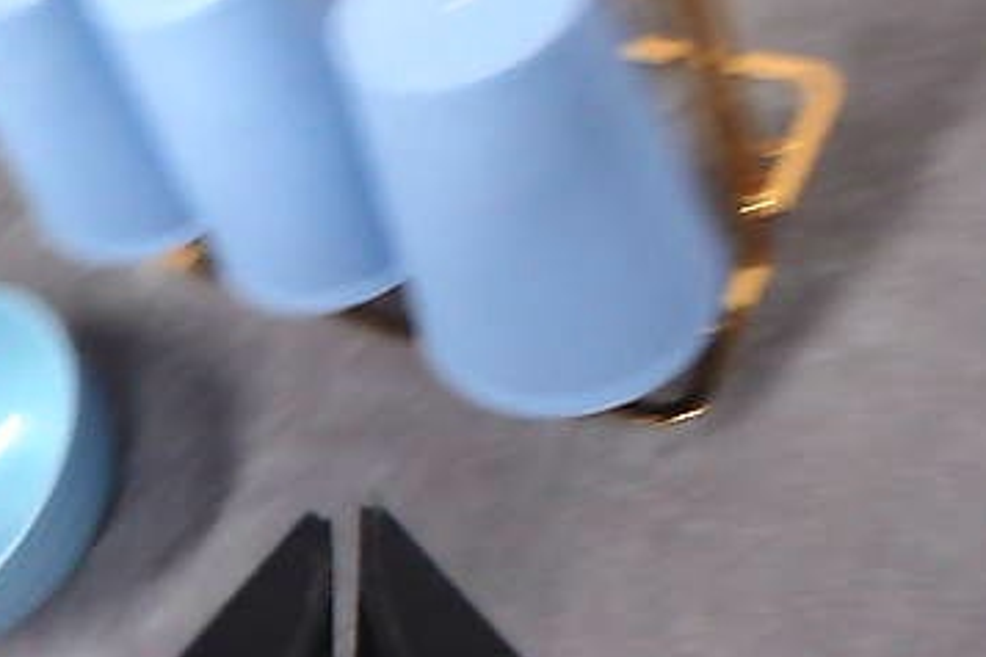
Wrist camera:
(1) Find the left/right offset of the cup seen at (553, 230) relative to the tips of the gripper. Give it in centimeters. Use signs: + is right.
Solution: 4.7
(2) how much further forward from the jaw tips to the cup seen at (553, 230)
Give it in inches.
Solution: 6.1
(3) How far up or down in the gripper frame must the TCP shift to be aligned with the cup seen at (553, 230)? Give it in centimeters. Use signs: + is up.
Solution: -2.2
